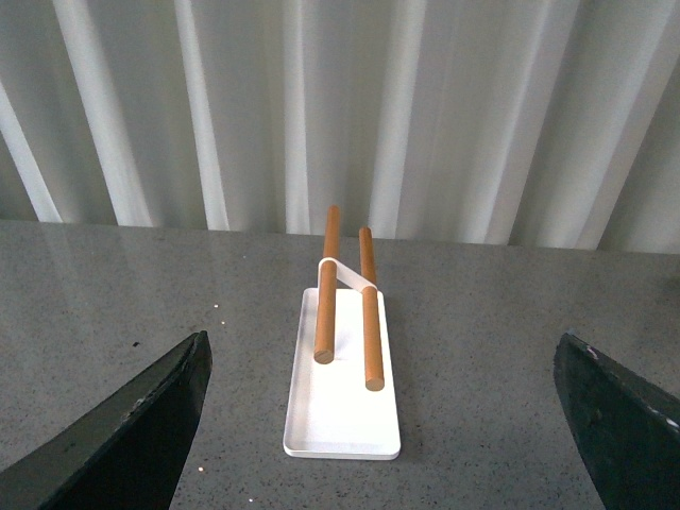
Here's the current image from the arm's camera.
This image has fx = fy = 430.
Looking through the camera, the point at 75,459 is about 2.4 inches away.
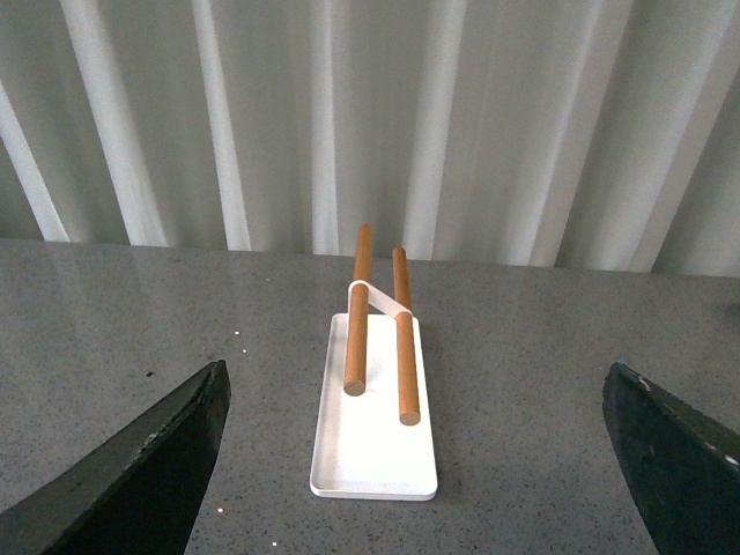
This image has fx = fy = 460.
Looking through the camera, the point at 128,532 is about 2.6 inches away.
